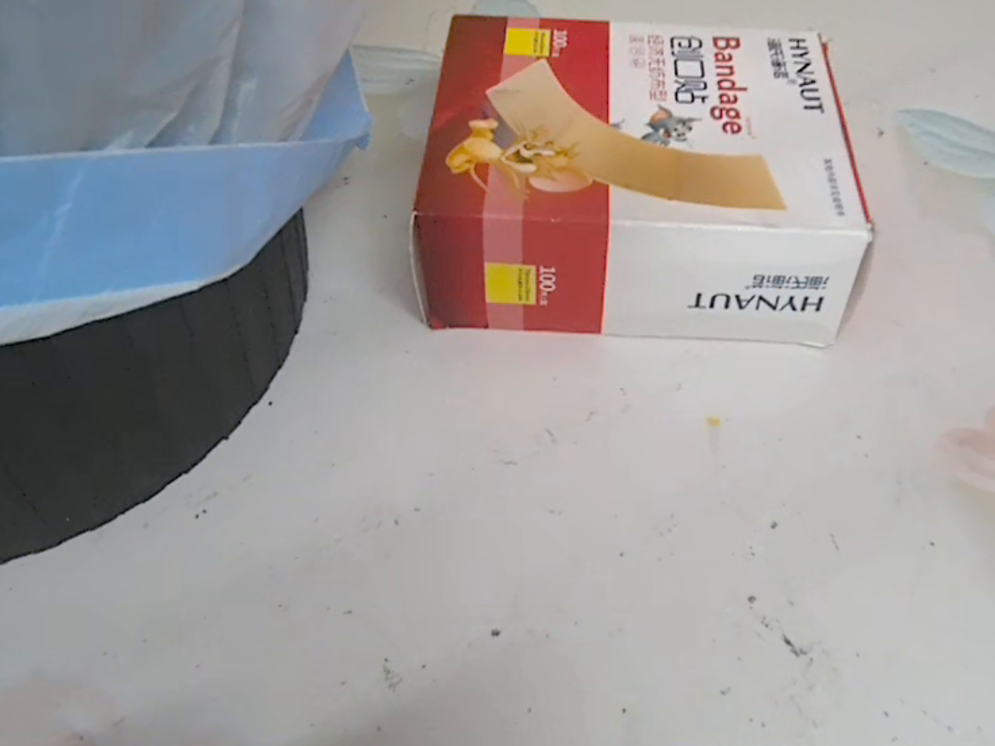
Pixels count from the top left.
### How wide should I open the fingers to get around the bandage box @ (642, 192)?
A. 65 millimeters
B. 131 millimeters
B. 131 millimeters

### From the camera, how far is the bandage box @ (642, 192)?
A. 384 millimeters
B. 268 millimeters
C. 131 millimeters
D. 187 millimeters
B. 268 millimeters

